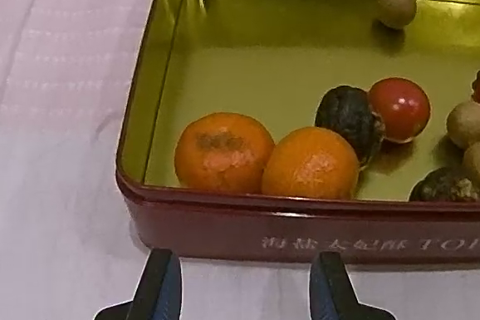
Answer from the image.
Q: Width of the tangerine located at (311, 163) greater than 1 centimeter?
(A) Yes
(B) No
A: (A)
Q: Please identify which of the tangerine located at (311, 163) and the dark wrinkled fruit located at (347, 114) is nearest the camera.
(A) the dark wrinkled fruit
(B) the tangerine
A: (B)
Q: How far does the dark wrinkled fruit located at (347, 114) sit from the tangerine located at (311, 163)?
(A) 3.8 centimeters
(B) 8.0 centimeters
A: (A)
